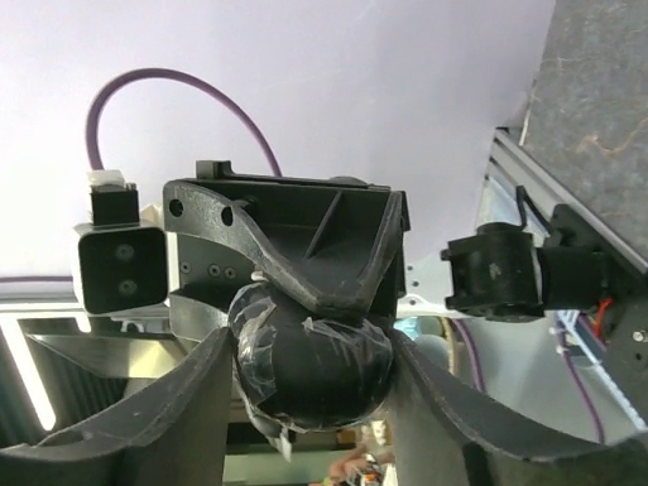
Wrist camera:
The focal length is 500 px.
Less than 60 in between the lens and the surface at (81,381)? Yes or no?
no

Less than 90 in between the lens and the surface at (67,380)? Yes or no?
no

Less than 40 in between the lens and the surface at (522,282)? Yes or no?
yes

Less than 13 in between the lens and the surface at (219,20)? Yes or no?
no

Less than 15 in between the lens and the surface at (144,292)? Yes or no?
yes

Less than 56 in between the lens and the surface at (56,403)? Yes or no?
no

